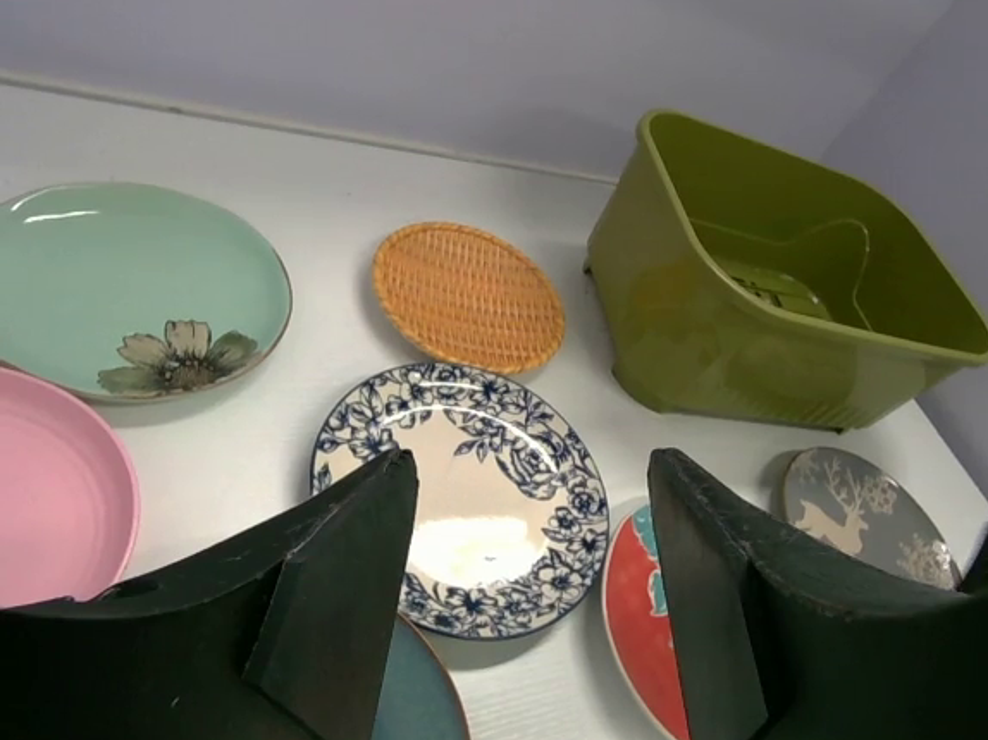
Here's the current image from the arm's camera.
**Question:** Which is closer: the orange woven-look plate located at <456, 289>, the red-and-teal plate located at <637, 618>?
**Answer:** red-and-teal plate

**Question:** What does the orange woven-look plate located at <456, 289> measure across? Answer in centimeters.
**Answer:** 17.2

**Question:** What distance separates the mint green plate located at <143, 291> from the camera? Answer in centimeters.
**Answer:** 45.6

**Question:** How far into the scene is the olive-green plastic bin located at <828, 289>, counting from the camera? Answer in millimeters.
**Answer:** 835

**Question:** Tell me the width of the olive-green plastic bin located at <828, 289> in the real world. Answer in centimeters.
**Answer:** 35.7

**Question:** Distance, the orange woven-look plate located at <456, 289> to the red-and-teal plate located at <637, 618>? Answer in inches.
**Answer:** 12.3

